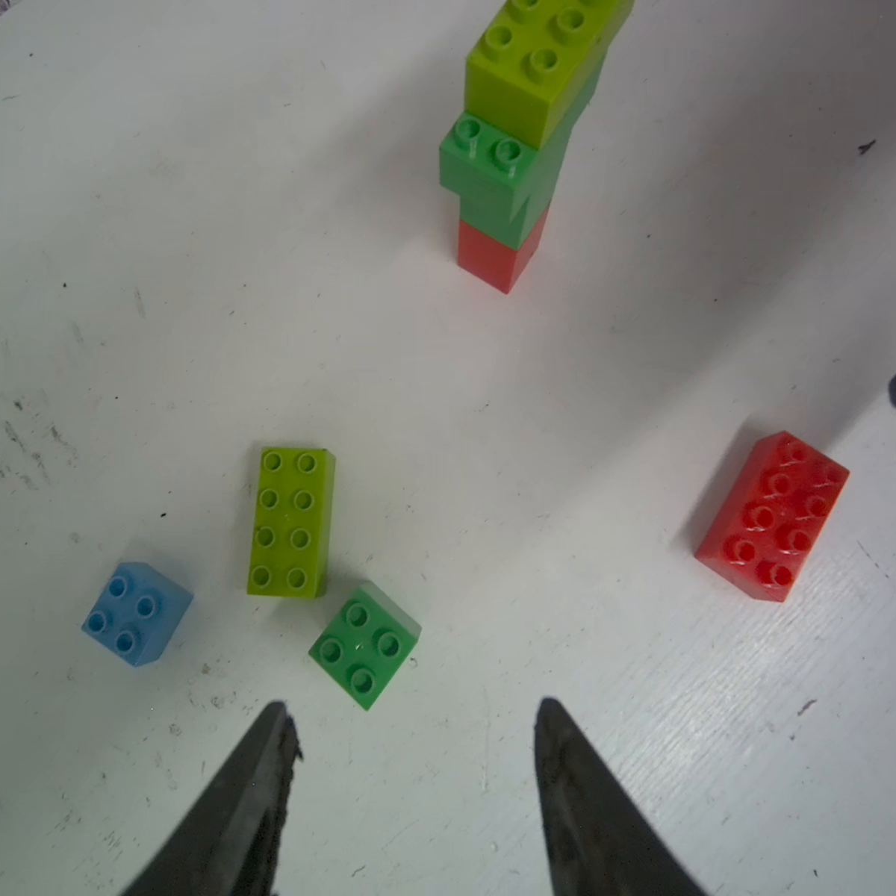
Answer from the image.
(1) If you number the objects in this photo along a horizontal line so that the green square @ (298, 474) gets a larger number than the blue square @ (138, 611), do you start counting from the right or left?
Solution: left
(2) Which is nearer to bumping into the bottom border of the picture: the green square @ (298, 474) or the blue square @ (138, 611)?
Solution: the blue square
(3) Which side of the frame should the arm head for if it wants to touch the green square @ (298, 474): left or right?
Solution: left
